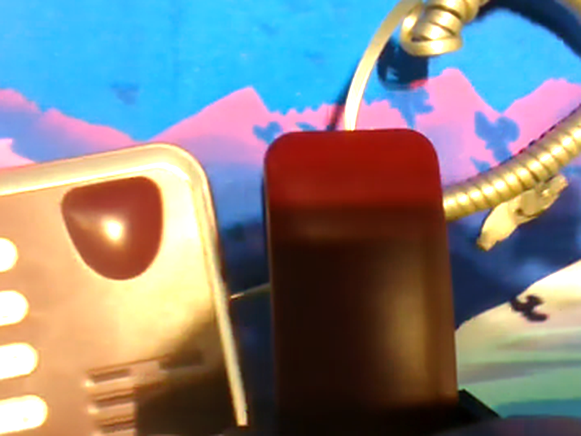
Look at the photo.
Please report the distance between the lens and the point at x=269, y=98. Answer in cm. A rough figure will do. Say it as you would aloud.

twenty-eight centimetres

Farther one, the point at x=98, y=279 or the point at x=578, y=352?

the point at x=578, y=352

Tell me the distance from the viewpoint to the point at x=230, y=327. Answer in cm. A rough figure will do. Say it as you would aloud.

twenty-five centimetres

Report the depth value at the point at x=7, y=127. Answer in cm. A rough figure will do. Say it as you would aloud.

twenty-seven centimetres

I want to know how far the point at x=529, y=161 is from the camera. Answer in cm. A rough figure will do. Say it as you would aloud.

twenty-eight centimetres

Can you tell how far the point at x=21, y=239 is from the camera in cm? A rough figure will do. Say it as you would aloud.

twenty-five centimetres

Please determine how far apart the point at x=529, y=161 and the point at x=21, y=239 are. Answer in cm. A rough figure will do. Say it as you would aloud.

eighteen centimetres

